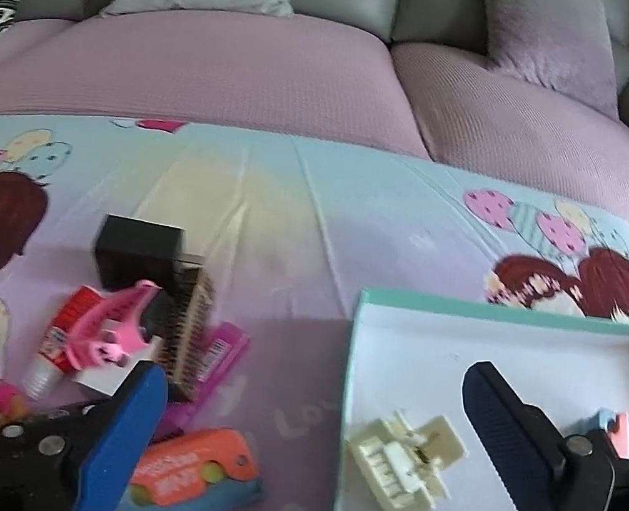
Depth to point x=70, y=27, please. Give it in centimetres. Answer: 58.0 cm or so.
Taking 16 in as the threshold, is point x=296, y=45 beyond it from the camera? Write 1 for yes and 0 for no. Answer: 1
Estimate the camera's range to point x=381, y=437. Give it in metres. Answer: About 0.161 m.
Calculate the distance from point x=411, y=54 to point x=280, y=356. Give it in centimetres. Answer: 75.0 cm
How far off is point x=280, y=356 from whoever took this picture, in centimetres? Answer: Point x=280, y=356 sits about 21.5 cm away.
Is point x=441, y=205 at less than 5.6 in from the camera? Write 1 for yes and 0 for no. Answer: 0
